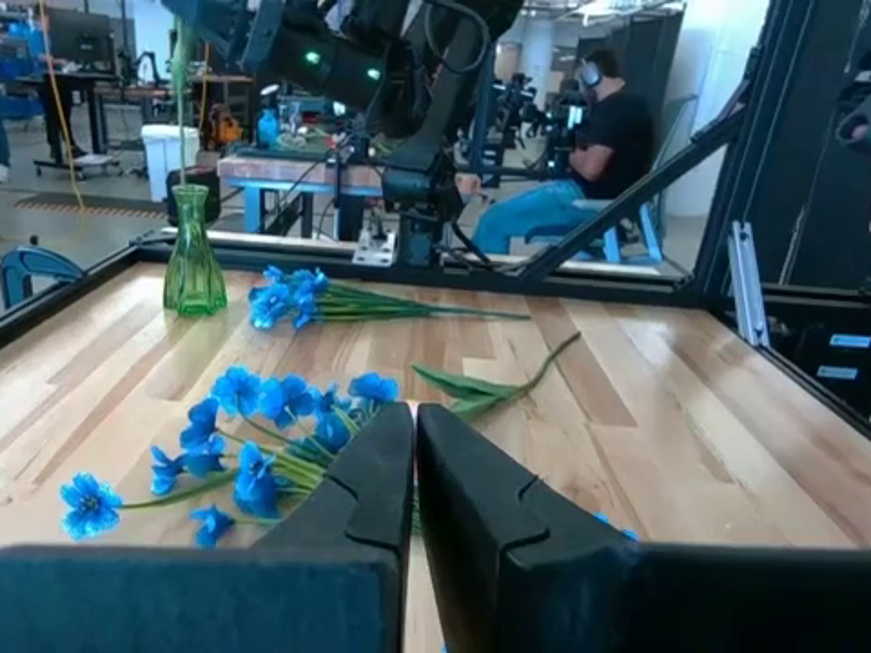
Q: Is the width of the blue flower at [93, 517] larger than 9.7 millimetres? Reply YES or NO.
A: YES
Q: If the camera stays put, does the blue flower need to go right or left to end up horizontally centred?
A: right
